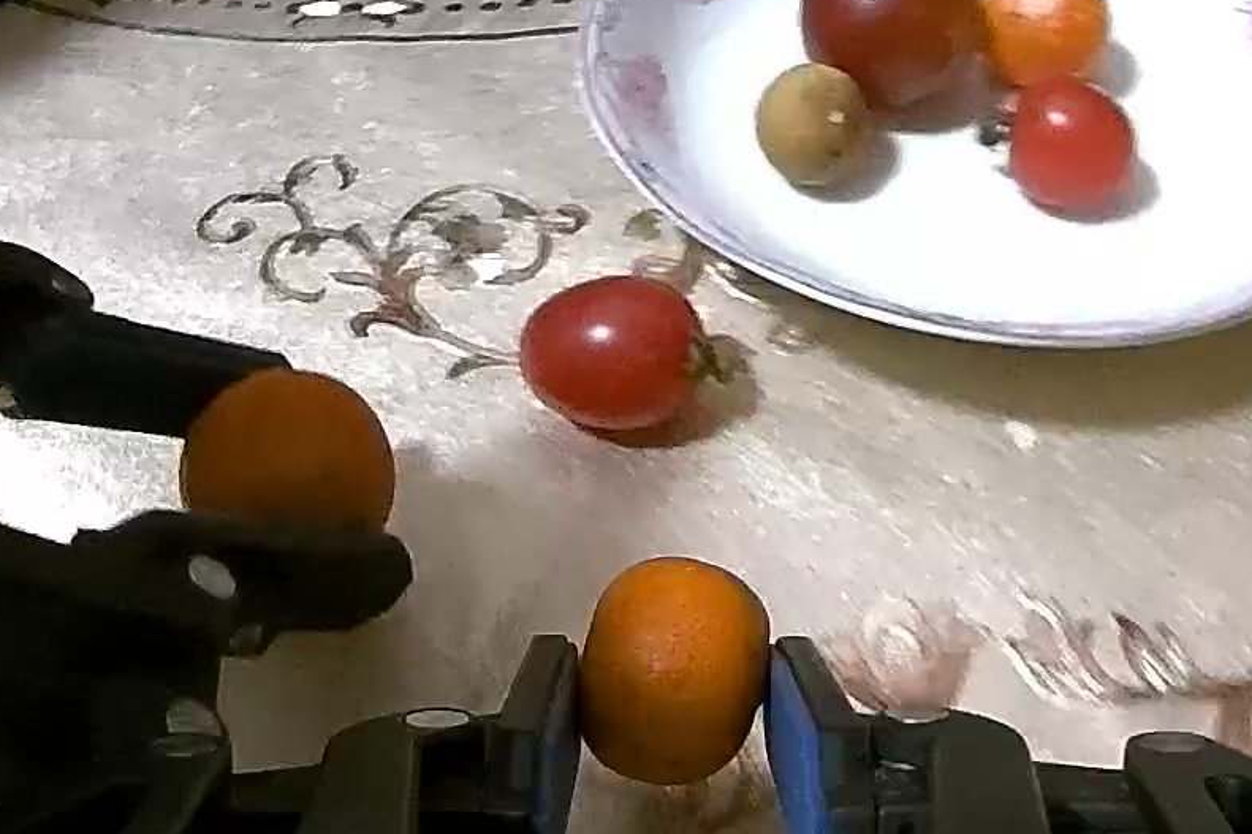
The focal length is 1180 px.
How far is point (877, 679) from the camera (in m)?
0.19
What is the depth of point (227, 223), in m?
0.27
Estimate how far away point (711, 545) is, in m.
0.21
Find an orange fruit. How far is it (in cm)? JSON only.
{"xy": [287, 451], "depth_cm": 16.6}
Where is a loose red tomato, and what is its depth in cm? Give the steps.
Pixel: (614, 353)
Endpoints: (537, 396), (701, 326)
Apparent size = √((701 - 537)² + (396 - 326)²) = 178 px
True size ≈ 3.2 cm
Distance = focal length × true size / apparent size = 1180 × 3.2 / 178 = 21.2 cm
